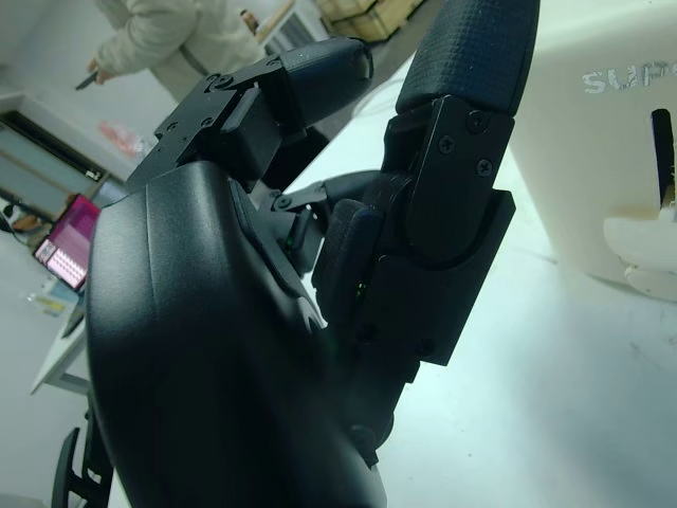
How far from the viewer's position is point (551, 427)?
145 millimetres

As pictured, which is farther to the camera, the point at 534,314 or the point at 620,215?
the point at 534,314

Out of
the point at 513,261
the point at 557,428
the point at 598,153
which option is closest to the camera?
the point at 598,153

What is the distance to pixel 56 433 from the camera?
5.046 feet

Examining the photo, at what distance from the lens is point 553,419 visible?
146mm

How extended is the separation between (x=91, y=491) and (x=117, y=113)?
253.3 cm

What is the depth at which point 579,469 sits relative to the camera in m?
0.130

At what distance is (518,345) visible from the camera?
0.173m

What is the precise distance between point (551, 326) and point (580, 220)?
6.6 centimetres

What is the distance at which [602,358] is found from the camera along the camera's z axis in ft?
0.475

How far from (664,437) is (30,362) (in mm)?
2229

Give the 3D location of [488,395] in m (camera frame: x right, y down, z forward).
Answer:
(0.086, 0.081, 0.170)

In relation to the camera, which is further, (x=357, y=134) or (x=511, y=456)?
(x=357, y=134)

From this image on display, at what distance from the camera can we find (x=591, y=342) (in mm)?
151

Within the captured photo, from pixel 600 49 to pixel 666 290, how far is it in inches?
4.24

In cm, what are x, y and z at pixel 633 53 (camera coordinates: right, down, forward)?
(6.4, -4.1, 6.4)

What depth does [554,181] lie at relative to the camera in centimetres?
12.0

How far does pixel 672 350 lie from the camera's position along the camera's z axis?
0.129m

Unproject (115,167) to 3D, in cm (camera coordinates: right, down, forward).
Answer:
(-175.2, -63.7, 255.8)

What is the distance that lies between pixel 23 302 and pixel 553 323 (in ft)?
7.367

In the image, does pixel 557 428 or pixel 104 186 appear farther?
pixel 104 186

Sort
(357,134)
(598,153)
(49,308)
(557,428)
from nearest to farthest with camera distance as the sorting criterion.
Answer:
(598,153) < (557,428) < (357,134) < (49,308)

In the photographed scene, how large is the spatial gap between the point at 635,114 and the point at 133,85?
9.684 feet
